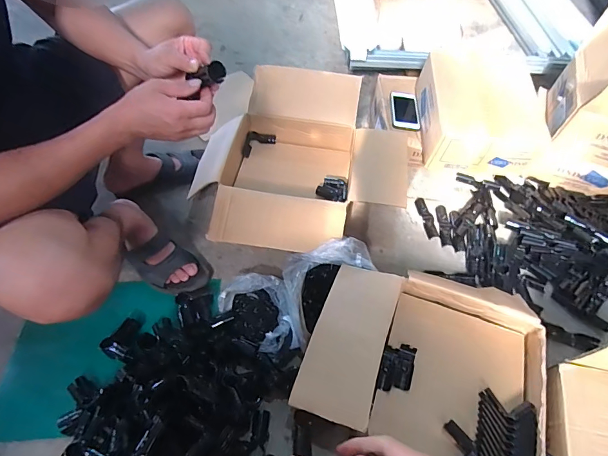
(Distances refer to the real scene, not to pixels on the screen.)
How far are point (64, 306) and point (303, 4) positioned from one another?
1675 mm

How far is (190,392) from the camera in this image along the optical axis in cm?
63.3

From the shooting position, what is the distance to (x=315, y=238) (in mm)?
871

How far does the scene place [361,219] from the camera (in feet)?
3.327

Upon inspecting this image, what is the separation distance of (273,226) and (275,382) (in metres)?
0.335

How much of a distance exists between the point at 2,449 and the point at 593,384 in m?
1.037

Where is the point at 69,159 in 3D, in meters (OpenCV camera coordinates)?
(-0.336, -0.098, 0.556)

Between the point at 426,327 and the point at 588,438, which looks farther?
the point at 426,327

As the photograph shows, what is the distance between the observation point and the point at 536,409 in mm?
644

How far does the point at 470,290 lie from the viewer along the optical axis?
0.798 metres

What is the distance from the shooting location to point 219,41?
1.518m

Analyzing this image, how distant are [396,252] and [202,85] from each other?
61.0cm

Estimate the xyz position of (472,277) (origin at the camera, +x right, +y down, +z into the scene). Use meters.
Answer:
(0.413, 0.121, 0.915)

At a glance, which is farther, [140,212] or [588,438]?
[140,212]

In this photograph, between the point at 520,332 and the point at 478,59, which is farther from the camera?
the point at 478,59

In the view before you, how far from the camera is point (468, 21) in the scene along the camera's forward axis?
170.3 centimetres

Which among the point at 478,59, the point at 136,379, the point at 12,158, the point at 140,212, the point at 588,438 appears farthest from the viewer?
the point at 478,59

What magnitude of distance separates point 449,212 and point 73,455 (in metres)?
0.967

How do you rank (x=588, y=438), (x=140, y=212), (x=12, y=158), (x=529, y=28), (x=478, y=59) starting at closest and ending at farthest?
(x=12, y=158) → (x=588, y=438) → (x=140, y=212) → (x=478, y=59) → (x=529, y=28)

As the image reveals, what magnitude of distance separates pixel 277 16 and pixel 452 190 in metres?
1.109

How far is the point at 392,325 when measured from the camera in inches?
29.79

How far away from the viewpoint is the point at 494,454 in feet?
2.011

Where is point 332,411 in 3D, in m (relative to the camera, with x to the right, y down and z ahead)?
(0.050, 0.316, 0.651)
